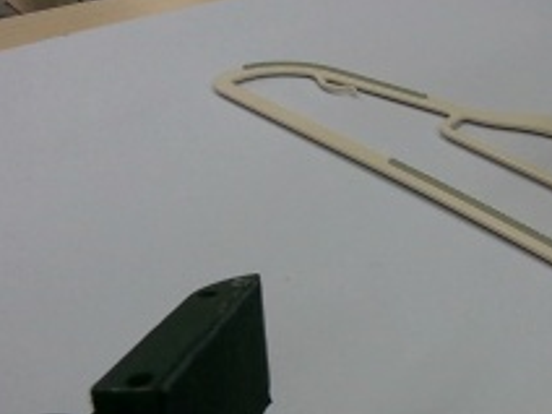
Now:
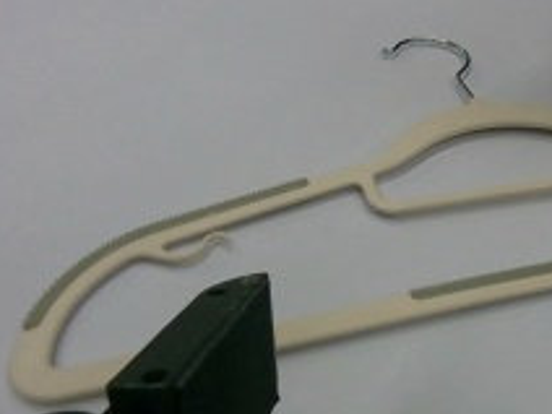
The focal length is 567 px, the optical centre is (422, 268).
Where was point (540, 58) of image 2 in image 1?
out of view
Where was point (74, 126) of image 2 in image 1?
[151, 155]
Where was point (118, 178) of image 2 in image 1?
[189, 205]
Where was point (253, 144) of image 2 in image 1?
[311, 179]
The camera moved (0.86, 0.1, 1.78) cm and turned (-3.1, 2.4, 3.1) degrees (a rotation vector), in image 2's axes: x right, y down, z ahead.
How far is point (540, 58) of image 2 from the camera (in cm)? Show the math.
Match in image 1: out of view, so can't triangulate
Depth by eye ≈ 36.5 cm
